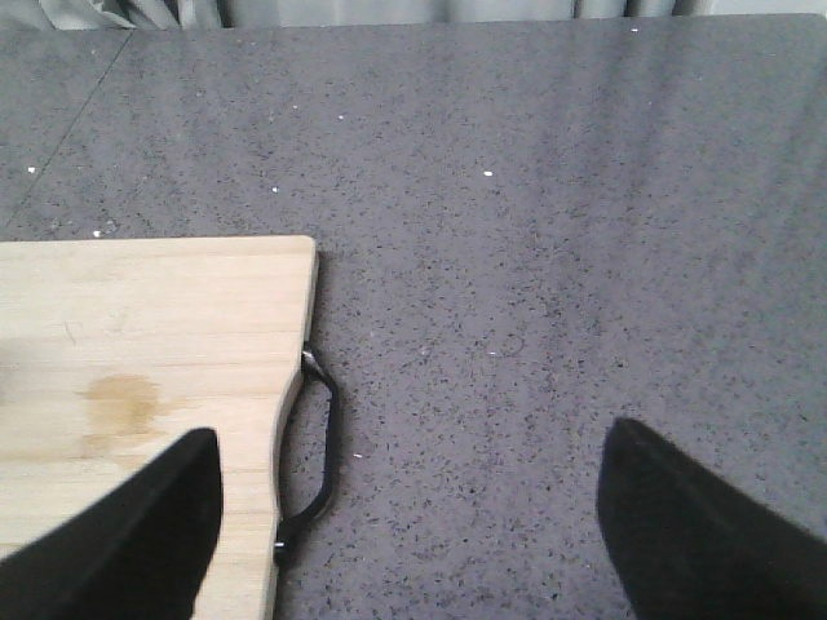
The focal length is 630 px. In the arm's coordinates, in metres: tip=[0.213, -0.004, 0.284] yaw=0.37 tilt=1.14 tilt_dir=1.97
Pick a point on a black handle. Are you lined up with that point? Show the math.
Black handle: at (291, 526)
Where the gripper would land, going straight down: below the image
Offset right in the image ≈ -0.064 m
Offset up in the image ≈ 0.064 m
Image right, in the arm's axes = (cos(yaw), sin(yaw)) = (cos(0.37), sin(0.37)) = (0.932, 0.362)
Image up, in the arm's axes = (-sin(yaw), cos(yaw)) = (-0.362, 0.932)
Move = offset right × image right + offset up × image up = -0.064 × (0.932, 0.362) + 0.064 × (-0.362, 0.932) = (-0.083, 0.036) m
Target = tip + move = (0.213, -0.004) + (-0.083, 0.036) = (0.130, 0.032) m
Length of the move = √((-0.083)² + 0.036²) = 0.090 m
Lined up (within 0.02 m)? 0.090 ≥ 0.02, so no
